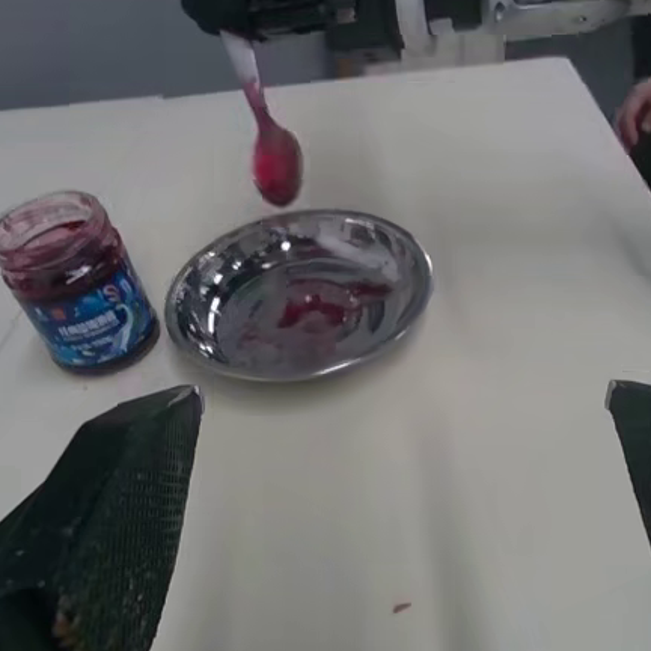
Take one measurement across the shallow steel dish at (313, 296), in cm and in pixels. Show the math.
True size ≈ 13.7 cm
Endpoints: (168, 296), (428, 296)
Apparent size = 428 - 168 = 260 px
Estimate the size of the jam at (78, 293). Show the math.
True size ≈ 8.9 cm
Endpoints: (34, 200), (113, 368)
Apparent size = sqrt((113 - 34)^2 + (368 - 200)^2) = 186 px
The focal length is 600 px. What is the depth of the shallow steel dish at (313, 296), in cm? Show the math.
Distance from the camera = focal length * true size / apparent size = 600 * 13.7 / 260 = 31.6 cm
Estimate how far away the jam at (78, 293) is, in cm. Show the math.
Distance from the camera = focal length * true size / apparent size = 600 * 8.9 / 186 = 28.7 cm
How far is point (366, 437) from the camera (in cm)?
27.0
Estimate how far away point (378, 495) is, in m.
0.248
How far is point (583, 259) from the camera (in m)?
0.349
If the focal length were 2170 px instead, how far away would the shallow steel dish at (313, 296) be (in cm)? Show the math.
Distance from the camera = focal length * true size / apparent size = 2170 * 13.7 / 260 = 114.3 cm
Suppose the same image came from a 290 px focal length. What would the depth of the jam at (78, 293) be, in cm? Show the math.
Distance from the camera = focal length * true size / apparent size = 290 * 8.9 / 186 = 13.9 cm
